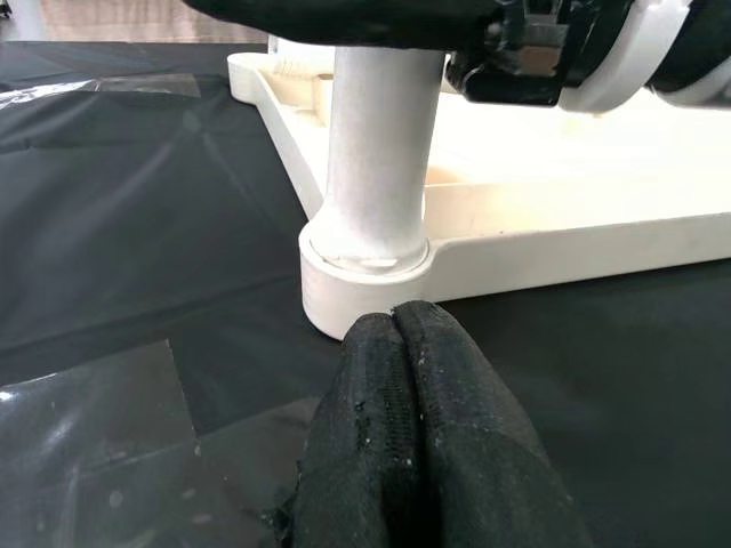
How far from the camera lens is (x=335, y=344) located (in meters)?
0.191

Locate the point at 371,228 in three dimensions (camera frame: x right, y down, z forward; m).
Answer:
(0.000, -0.017, 0.161)

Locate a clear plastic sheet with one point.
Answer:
(80, 446)

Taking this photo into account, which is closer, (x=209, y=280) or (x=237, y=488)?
(x=237, y=488)

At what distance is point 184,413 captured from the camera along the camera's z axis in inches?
6.23

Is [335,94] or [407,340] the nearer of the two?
[407,340]

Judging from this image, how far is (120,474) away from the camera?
14.0 centimetres

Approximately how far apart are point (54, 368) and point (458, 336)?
16.0 cm

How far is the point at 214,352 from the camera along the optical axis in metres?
0.182

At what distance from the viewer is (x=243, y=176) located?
0.303 meters

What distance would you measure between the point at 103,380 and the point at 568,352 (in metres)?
0.185

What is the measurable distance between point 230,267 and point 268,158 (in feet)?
0.426

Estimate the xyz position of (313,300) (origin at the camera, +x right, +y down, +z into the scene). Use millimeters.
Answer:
(-23, 10, 182)

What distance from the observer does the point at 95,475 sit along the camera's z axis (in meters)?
0.138

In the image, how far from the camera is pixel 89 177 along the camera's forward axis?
11.09 inches

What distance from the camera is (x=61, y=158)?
297mm

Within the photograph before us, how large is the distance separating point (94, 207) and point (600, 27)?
0.257 meters

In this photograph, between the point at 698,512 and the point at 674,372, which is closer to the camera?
the point at 698,512
